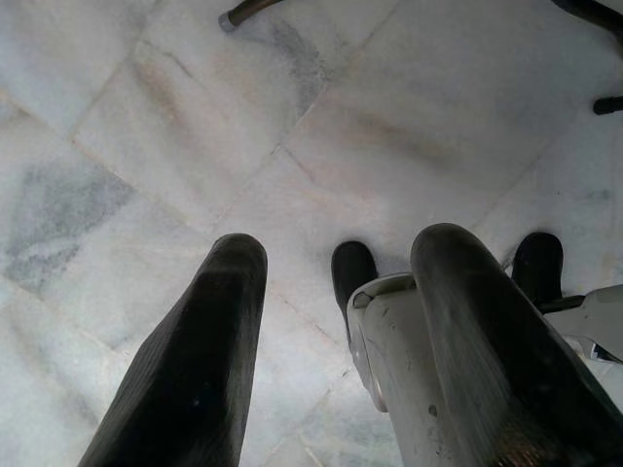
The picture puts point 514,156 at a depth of 609 millimeters.
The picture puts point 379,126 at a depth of 613 millimeters.
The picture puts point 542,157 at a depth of 608 millimeters.
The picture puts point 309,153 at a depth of 617 millimeters.
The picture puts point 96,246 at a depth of 637 millimeters.
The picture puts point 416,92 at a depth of 608 millimeters.
